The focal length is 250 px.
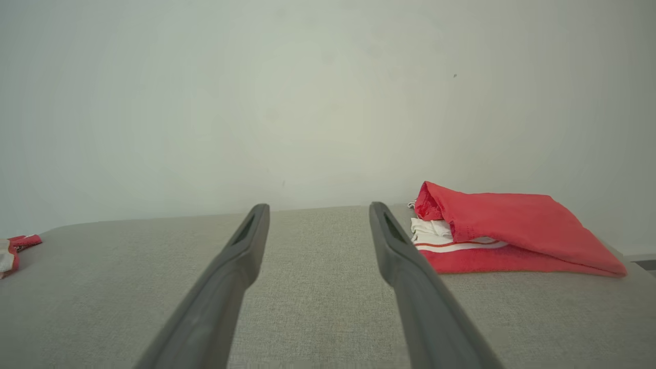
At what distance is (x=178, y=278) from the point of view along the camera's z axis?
31.1 cm

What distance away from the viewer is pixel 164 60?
0.520m

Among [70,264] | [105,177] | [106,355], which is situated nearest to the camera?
[106,355]

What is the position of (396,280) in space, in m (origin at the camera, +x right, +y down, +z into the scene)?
(0.022, 0.025, 0.081)

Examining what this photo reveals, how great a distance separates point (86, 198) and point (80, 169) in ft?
0.277

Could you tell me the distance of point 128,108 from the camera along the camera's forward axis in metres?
0.568

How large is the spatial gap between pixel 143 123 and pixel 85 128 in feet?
0.547

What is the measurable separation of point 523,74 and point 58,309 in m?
0.823

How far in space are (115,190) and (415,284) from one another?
843 mm

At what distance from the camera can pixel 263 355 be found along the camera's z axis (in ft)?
0.702

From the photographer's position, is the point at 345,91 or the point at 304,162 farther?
the point at 304,162

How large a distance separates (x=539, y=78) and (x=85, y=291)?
823mm

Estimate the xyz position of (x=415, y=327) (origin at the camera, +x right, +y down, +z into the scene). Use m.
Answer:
(0.024, 0.034, 0.067)

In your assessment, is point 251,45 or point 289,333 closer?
point 289,333

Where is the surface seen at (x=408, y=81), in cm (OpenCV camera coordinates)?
(15.9, -24.4, 49.4)

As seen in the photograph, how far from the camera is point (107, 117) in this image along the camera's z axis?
0.580m

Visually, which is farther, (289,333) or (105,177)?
(105,177)

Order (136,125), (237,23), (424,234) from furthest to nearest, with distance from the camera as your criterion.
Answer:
1. (136,125)
2. (237,23)
3. (424,234)

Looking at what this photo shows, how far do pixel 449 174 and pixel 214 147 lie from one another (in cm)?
54.5

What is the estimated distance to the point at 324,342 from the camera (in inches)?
8.67

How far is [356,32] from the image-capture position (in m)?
0.470

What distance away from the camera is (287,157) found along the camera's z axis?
1.907ft

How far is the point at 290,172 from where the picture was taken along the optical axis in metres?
0.596
